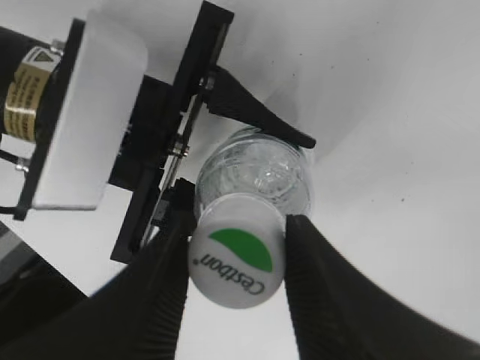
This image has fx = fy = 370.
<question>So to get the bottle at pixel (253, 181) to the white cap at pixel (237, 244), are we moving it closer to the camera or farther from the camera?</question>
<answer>Closer.</answer>
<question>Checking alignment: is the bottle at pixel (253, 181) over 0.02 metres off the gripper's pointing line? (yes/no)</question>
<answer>No.</answer>
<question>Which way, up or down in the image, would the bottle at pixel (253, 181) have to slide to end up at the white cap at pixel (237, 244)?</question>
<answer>Down.</answer>
